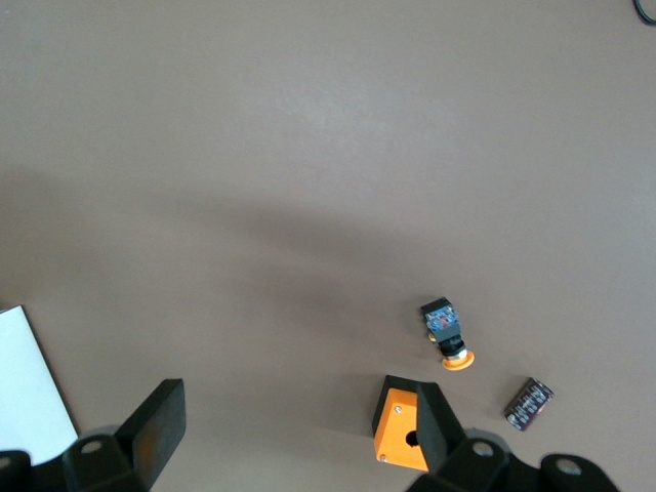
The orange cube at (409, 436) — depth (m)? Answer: 0.456 m.
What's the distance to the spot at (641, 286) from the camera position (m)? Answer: 0.478 m.
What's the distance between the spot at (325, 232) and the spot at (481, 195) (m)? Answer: 0.185 m.
